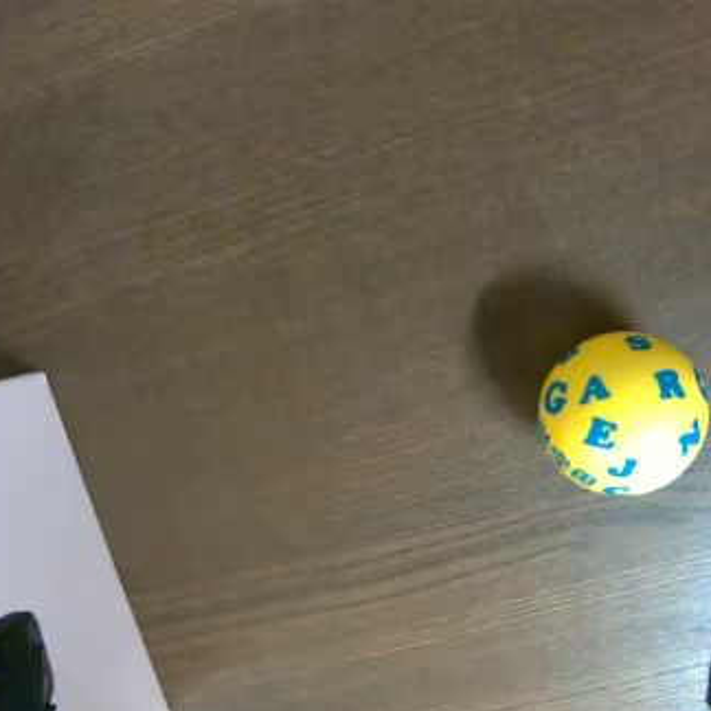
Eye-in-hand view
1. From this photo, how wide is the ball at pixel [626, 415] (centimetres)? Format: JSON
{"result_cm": 6.2}
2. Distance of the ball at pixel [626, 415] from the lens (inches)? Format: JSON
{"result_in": 10.3}
